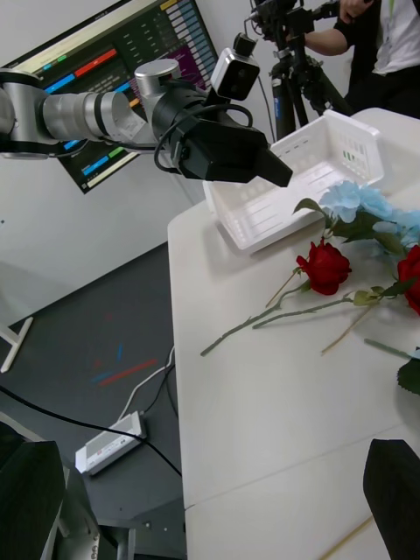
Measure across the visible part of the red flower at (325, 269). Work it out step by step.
Physical size ≈ 7.0 cm
Endpoints: (309, 254), (340, 283)
Apparent size = √((340 - 309)² + (283 - 254)²) = 42 px
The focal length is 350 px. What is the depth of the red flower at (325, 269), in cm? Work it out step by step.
Distance = focal length · physical size / apparent size = 350 · 7.0 / 42 = 58.3 cm
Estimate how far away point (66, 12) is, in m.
1.87
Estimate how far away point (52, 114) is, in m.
0.50
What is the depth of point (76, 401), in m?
1.95
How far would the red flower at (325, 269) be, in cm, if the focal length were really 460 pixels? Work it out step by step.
Distance = focal length · physical size / apparent size = 460 · 7.0 / 42 = 76.7 cm
